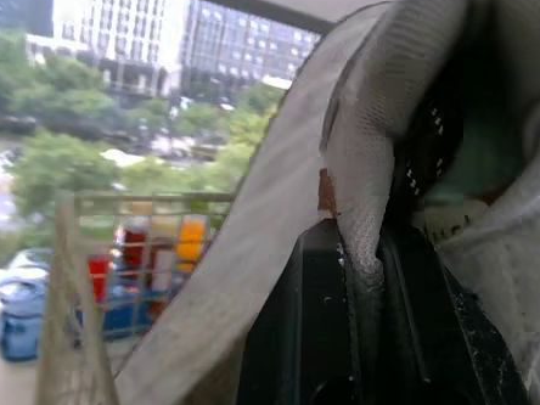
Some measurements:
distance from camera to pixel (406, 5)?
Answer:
7 cm.
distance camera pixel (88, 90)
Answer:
89 cm.
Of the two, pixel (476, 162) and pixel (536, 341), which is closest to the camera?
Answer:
Pixel (536, 341).
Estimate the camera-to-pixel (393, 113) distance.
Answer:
8 cm.
